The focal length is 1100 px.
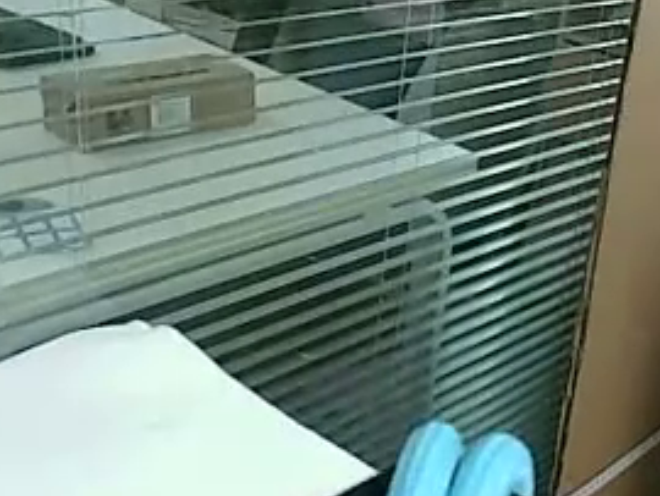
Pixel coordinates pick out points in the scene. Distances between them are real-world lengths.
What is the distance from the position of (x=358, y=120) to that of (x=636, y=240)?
54.0cm

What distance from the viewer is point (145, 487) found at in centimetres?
67.9

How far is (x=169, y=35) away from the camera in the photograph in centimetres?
85.8

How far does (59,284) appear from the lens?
0.859m

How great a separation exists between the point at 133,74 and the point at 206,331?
0.772 ft

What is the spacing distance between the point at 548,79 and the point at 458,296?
257 mm

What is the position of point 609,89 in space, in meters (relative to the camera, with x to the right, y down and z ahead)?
(0.328, -0.188, 1.280)

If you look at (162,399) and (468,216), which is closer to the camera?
(162,399)

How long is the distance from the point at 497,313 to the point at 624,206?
231 mm

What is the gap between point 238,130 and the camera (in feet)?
3.056

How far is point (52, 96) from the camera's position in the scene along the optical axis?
0.806 meters

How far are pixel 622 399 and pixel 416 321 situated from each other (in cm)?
49.4

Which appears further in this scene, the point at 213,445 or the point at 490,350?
the point at 490,350

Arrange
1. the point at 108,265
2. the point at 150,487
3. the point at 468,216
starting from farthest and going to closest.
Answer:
1. the point at 468,216
2. the point at 108,265
3. the point at 150,487

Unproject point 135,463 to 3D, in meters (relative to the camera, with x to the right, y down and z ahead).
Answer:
(-0.119, 0.134, 0.703)

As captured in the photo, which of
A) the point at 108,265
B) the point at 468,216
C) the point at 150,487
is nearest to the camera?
the point at 150,487

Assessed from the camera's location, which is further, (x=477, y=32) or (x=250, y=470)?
(x=477, y=32)

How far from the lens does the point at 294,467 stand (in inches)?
27.87

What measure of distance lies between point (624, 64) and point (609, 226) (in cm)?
20.3

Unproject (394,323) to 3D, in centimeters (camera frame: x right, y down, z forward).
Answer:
(6.7, 7.9, 114.9)

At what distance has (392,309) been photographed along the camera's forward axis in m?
1.139

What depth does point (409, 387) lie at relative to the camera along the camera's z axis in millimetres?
1201

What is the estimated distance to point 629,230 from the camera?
1385mm
